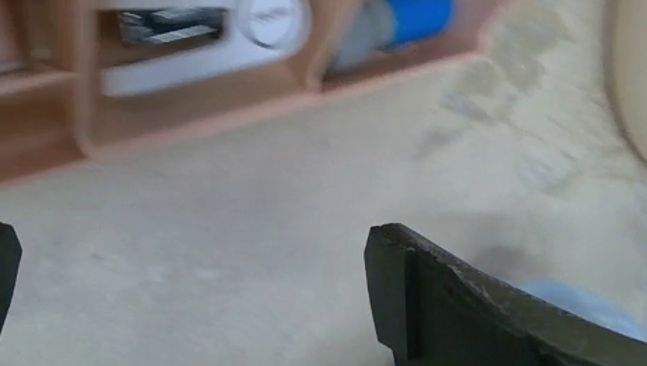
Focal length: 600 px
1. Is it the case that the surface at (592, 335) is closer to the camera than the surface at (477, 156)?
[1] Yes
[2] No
[1] Yes
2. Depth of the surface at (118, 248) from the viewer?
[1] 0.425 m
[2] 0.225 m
[2] 0.225 m
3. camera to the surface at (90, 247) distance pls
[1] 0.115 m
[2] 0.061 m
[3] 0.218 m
[3] 0.218 m
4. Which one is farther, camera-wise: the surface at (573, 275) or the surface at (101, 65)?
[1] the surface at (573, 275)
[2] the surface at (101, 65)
[1] the surface at (573, 275)
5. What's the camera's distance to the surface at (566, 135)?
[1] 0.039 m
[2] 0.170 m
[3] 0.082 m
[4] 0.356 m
[4] 0.356 m
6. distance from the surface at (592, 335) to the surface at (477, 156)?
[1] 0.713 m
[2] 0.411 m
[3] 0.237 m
[3] 0.237 m
